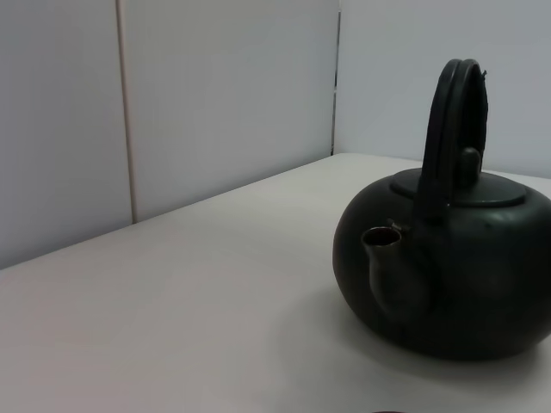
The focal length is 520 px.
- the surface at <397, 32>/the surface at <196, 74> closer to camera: the surface at <196, 74>
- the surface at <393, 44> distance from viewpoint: 72.8 cm
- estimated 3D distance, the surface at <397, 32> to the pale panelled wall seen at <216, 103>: 30.7 cm
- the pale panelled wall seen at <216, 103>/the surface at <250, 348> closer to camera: the surface at <250, 348>
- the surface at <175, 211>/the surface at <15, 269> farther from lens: the surface at <175, 211>
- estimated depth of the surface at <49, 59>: 39.5 cm
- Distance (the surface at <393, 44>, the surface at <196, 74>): 32.7 cm
